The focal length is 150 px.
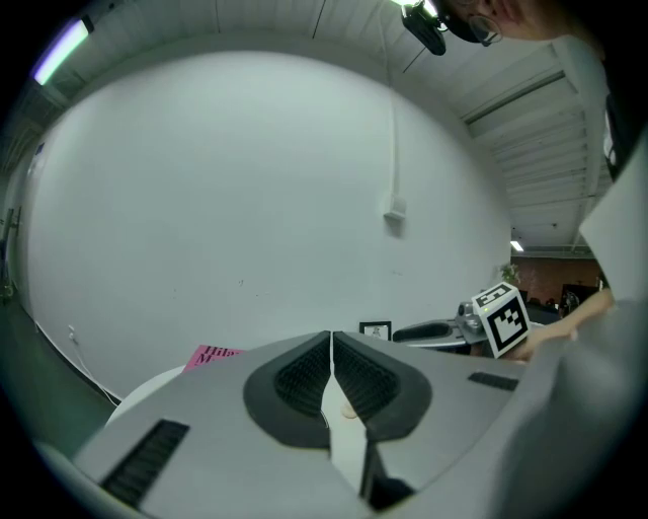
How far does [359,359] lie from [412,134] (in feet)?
3.404

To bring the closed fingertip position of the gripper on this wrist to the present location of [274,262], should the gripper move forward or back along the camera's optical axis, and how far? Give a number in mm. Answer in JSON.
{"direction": "forward", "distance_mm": 376}

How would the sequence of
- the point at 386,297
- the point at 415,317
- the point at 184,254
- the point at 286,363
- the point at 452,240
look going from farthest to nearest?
the point at 452,240, the point at 415,317, the point at 386,297, the point at 184,254, the point at 286,363

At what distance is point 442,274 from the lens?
2.319 feet

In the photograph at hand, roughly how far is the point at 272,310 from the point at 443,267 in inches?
33.70

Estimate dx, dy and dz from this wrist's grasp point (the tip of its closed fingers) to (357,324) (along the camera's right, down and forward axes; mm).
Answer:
(119, 209, 461)

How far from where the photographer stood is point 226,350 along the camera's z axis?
13.97 inches

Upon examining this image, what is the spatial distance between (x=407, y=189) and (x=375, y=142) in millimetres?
259

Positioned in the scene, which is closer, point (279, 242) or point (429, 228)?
point (279, 242)

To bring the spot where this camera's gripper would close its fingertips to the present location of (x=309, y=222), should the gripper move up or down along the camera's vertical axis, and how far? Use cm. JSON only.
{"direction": "up", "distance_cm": 17.8}

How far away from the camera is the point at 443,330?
20.2 centimetres

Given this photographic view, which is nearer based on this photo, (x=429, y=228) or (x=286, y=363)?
(x=286, y=363)

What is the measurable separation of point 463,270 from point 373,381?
3.603 feet

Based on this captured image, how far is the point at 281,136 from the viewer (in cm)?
47.2

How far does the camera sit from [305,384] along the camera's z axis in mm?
70

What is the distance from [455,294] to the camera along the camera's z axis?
75.2cm

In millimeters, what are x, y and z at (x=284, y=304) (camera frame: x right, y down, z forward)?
(-141, 155, 495)

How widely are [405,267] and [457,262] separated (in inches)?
17.58

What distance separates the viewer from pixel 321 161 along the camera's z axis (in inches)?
20.26

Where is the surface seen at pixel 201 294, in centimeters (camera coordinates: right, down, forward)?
(-41.1, 11.9, 42.0)

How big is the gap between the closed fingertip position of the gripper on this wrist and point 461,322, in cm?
21.8

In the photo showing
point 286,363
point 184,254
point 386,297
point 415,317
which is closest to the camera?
point 286,363

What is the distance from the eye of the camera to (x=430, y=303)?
68.6 centimetres

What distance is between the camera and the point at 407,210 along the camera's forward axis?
62.5 cm

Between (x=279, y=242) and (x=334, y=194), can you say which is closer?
(x=279, y=242)

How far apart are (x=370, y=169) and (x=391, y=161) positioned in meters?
0.137

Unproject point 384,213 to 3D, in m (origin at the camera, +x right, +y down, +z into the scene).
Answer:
(0.236, -0.184, 0.583)
